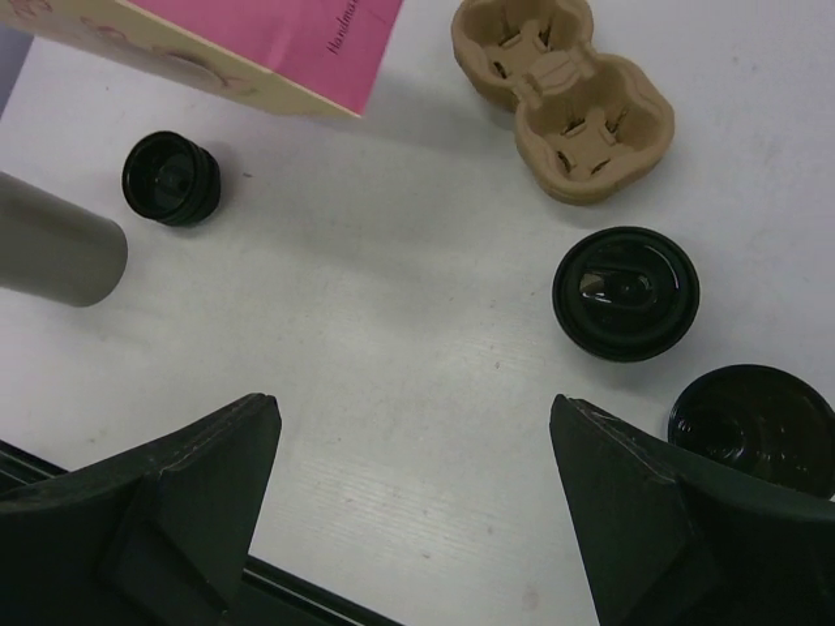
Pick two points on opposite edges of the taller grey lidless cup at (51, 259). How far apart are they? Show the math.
Real size ≈ 9.7 cm
Opposite edges: (42, 296), (67, 202)
Apparent size = sqrt((67 - 42)^2 + (296 - 202)^2) = 97 px
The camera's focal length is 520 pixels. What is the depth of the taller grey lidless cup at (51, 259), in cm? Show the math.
Depth = focal length * real size / apparent size = 520 * 9.7 / 97 = 52.0 cm
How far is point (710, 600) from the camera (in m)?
0.068
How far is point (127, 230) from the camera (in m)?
0.563
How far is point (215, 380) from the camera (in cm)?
49.7
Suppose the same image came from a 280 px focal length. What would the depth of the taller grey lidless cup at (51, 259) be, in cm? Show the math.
Depth = focal length * real size / apparent size = 280 * 9.7 / 97 = 28.0 cm
